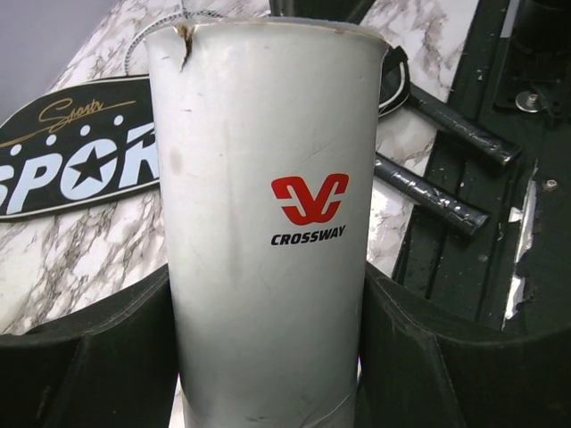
How far back from the lens is the surface at (208, 316) (millimeters)?
Answer:
It's 90 millimetres away.
How far back from the lens is the surface at (473, 87) (millimeters)?
Answer:
It's 396 millimetres away.
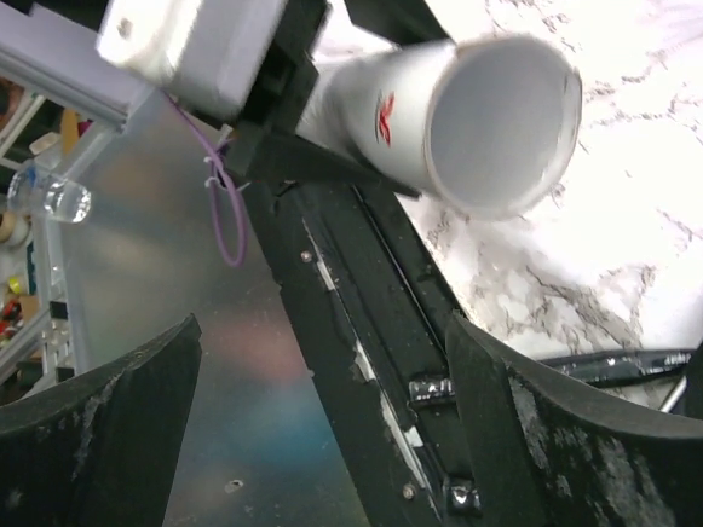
How far back from the lens is the surface at (22, 305) (millimeters)?
Answer:
It's 1834 millimetres away.
How far back from the lens is the surface at (369, 47) (millimeters)?
Answer:
It's 515 millimetres away.
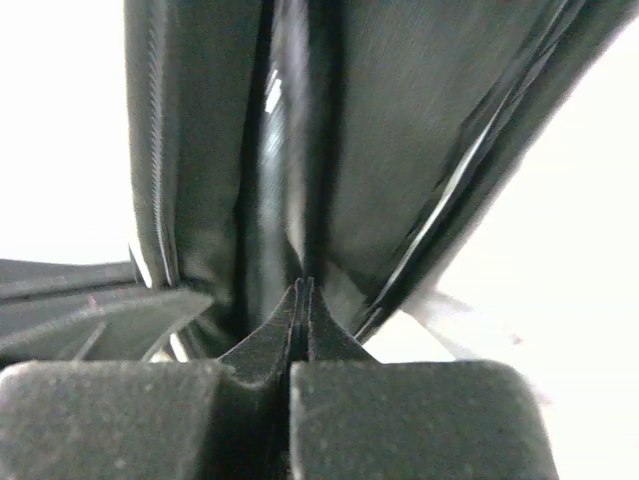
How far back from the lens is the surface at (301, 352) (millimeters)?
Answer:
It's 87 millimetres away.
How far back from the lens is the surface at (440, 173) (millimeters)?
Answer:
It's 110 millimetres away.
